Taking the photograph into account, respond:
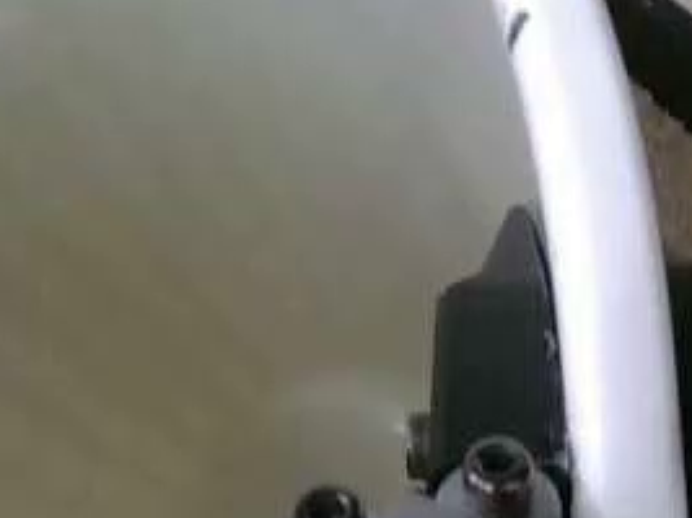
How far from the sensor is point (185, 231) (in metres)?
0.21

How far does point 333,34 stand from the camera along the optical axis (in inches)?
6.26

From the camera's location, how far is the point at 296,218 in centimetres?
19.9

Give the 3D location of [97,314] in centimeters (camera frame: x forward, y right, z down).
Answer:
(22.0, -6.1, 1.0)

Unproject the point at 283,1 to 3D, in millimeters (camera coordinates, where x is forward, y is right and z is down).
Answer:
(162, -11, -37)

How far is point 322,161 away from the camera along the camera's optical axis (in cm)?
18.4

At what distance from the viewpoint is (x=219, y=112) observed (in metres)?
0.19

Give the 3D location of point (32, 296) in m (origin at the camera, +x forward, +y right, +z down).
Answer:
(0.214, -0.074, 0.007)

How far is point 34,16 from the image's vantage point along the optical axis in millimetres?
187

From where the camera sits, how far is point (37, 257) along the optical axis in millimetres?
210

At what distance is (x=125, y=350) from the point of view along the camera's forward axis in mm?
227

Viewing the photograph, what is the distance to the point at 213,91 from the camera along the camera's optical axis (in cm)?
18.6
